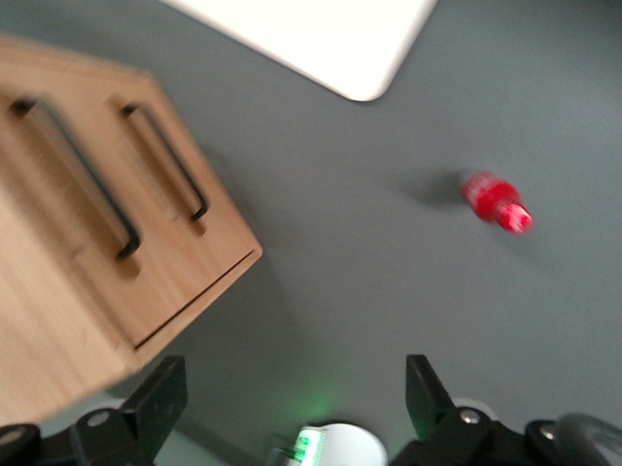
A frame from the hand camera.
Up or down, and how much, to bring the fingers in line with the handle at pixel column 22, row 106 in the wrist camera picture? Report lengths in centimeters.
up 14.5

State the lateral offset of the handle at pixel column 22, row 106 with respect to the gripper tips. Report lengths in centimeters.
left 25.9

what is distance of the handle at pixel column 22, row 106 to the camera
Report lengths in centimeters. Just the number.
34.0

